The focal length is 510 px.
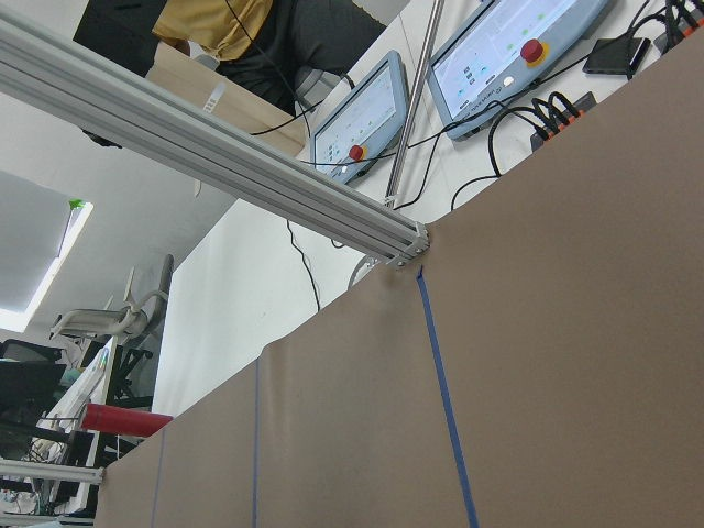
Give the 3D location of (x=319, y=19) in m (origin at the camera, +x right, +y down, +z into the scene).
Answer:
(-0.091, -0.657, 1.373)

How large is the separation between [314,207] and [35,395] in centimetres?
199.6

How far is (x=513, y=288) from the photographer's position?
0.529 m

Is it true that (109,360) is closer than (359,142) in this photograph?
No

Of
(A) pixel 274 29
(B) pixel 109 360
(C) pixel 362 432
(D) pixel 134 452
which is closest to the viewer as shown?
(C) pixel 362 432

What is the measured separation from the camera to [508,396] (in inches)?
19.40

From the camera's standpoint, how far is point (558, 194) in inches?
20.56

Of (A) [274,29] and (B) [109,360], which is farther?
(B) [109,360]

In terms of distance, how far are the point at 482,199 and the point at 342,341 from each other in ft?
0.925

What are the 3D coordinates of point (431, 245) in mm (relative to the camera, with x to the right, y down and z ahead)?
(99, -21, 641)

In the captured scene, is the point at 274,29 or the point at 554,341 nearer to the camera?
the point at 554,341

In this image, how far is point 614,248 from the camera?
1.501 feet

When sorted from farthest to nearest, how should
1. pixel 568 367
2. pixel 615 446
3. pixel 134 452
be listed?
pixel 134 452 → pixel 568 367 → pixel 615 446

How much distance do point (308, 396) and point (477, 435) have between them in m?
0.311

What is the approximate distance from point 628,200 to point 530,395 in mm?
199

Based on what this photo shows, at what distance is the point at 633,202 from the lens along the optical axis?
0.457 metres

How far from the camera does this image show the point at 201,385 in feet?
4.301

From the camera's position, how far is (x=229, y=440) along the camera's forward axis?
89.7cm

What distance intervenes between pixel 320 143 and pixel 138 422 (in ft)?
2.780

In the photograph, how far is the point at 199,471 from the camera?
0.944m

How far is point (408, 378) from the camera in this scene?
60.4 centimetres

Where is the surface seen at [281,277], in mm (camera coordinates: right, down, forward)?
(-166, 35, 1170)

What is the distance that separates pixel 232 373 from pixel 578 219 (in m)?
0.920
